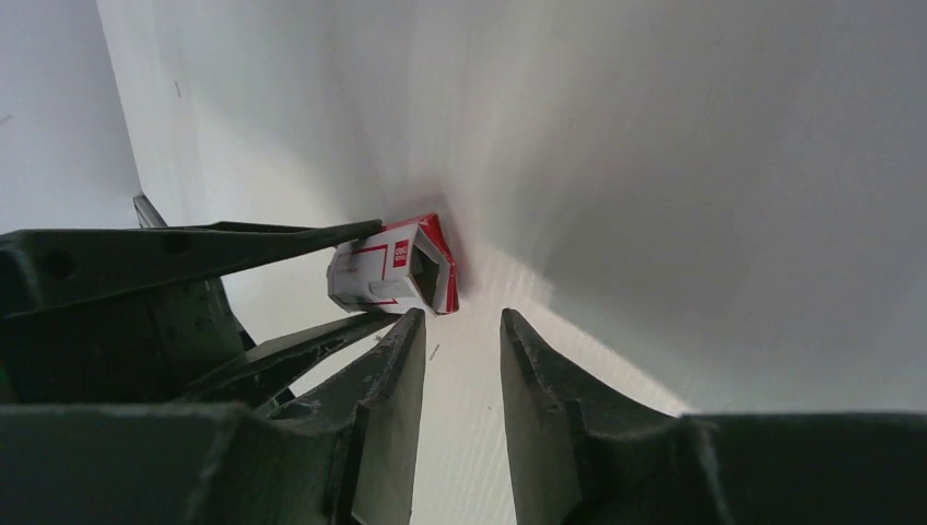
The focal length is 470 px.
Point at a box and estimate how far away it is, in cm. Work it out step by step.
Pixel: (390, 268)
Endpoints: (388, 226), (394, 312)
Span in the image = √((394 − 388)² + (312 − 226)²) = 86 px
True span ≈ 3.4 cm
Distance from the camera = focal length × true span / span in the image = 470 × 3.4 / 86 = 18.6 cm
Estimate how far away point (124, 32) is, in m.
0.468
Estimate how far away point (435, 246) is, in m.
0.174
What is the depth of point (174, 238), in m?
0.153
